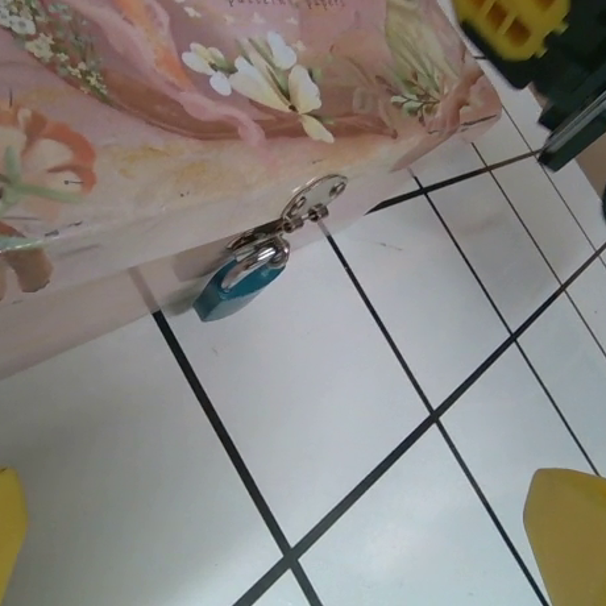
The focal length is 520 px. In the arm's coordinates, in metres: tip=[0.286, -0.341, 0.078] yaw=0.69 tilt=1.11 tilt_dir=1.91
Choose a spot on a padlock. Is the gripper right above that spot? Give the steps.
Padlock: at (253, 268)
Going straight down, the gripper lands at: (132, 533)
Gap right in the image ≈ 0.008 m
Gap up in the image ≈ 0.065 m
Image right, in the arm's axes = (cos(yaw), sin(yaw)) = (cos(0.69), sin(0.69)) = (0.771, 0.637)
Image up, in the arm's axes = (-sin(yaw), cos(yaw)) = (-0.637, 0.771)
Move = gap right × image right + gap up × image up = 0.008 × (0.771, 0.637) + 0.065 × (-0.637, 0.771) = (-0.035, 0.055) m
Target = tip + move = (0.286, -0.341) + (-0.035, 0.055) = (0.251, -0.286) m
Length of the move = √((-0.035)² + 0.055²) = 0.065 m
Lined up (within 0.02 m)? 0.065 ≥ 0.02, so no
